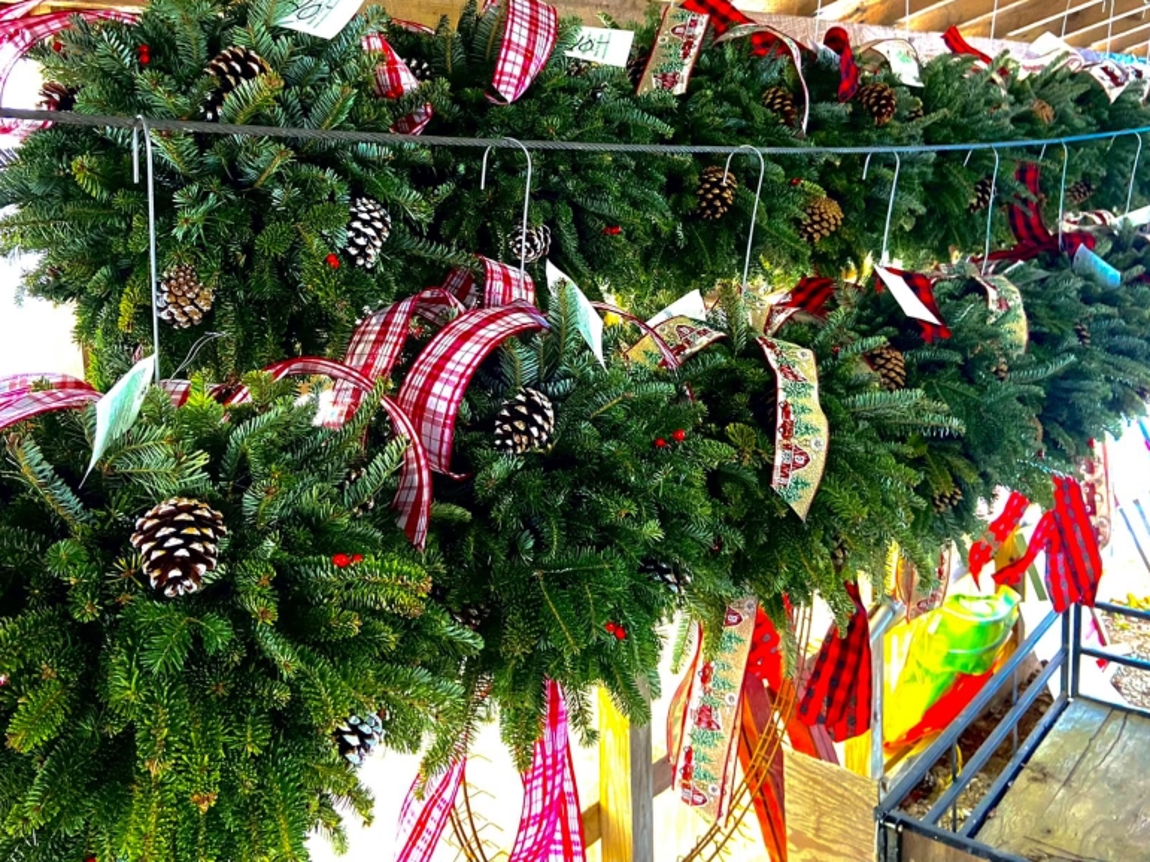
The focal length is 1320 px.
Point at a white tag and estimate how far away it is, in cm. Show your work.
Position in the image: (585, 309)
Edge pixels: (549, 258), (606, 363)
Size in the image = √((606 − 549)² + (363 − 258)²) = 119 px
True size ≈ 11.3 cm
Distance = focal length × true size / size in the image = 1320 × 11.3 / 119 = 125.3 cm
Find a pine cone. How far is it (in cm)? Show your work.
Position in the image: (178, 543)
Edge pixels: (164, 595), (193, 500)
Size in the image = √((193 − 164)² + (595 − 500)²) = 99 px
True size ≈ 7.2 cm
Distance = focal length × true size / size in the image = 1320 × 7.2 / 99 = 96.0 cm
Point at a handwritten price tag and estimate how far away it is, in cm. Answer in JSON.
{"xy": [322, 11], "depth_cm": 132.7}
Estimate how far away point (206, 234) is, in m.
1.267
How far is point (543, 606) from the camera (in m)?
1.116
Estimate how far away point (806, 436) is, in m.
1.333
